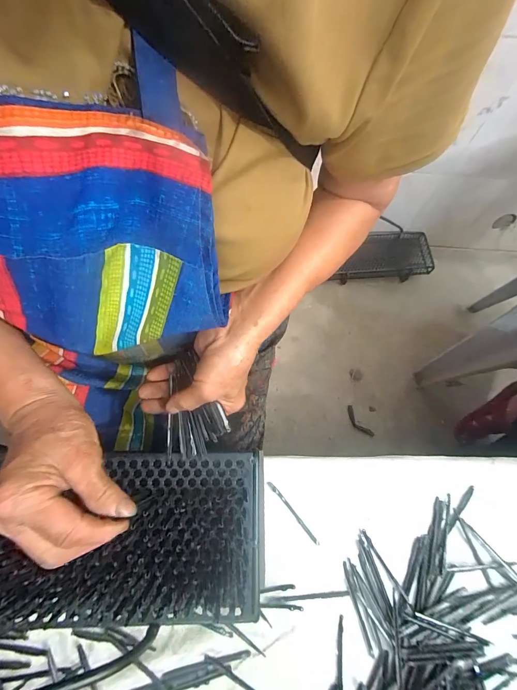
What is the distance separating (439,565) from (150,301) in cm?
43.0

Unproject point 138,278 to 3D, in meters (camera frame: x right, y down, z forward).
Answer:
(-0.082, -0.046, 0.211)

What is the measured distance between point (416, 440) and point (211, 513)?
2.590 feet

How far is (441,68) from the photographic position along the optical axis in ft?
0.59

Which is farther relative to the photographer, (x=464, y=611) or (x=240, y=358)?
(x=464, y=611)

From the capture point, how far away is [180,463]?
0.31 meters

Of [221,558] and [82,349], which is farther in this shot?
[221,558]

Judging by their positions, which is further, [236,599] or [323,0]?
[236,599]

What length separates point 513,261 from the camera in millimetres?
1168

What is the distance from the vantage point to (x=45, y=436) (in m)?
0.21

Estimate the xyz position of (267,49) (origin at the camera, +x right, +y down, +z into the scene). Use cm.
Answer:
(0.4, -13.2, 13.7)

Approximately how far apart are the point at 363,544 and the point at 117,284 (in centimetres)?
38.6

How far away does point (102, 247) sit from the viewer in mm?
177

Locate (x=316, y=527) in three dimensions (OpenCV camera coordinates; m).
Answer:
(0.070, 0.220, 0.369)

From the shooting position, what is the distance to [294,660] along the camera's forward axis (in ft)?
1.07

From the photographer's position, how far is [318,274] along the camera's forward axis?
311 millimetres

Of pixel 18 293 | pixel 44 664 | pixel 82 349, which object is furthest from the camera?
pixel 44 664

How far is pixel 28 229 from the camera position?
14.5 centimetres

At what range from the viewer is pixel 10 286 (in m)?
0.18

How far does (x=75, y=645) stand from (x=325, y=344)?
875 millimetres

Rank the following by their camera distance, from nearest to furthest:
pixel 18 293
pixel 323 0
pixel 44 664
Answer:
pixel 323 0
pixel 18 293
pixel 44 664

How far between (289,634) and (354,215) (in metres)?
0.45

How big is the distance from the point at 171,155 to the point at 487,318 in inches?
49.95
